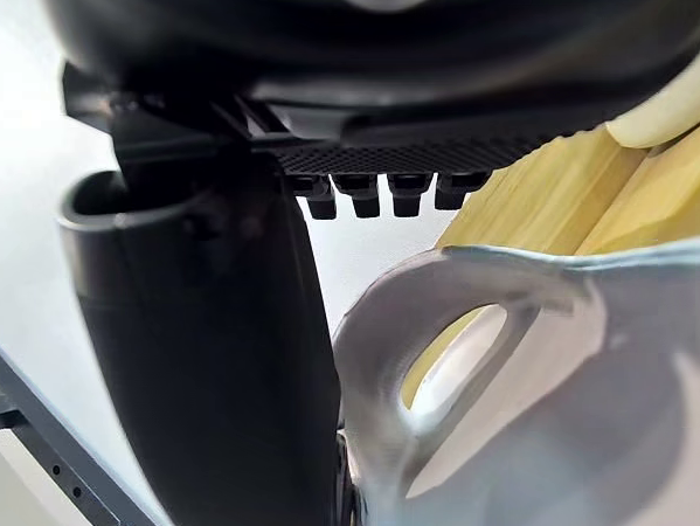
- How distant is the point at (676, 385) from the point at (324, 520) in cm? A rough figure will do. Number only.
= 10
- What's the z-distance of the point at (612, 284) from the camera in cm? A rough figure will do. Number only.
= 11
- Work out how far the point at (444, 500) is from the camera's viewpoint. (in cm) A rough figure will do. Number only.
= 12
- Is distance camera to the point at (364, 83) smaller than 10 cm?
= yes
- What depth would a depth sensor at the camera report for the point at (676, 385) in cm? A rough figure will do. Number only.
= 10
- Report the depth value at the point at (324, 520). (in cm) A rough figure will do. Number only.
= 7
- distance camera the point at (559, 96)
(in cm) A rough figure will do. Number only.
= 5
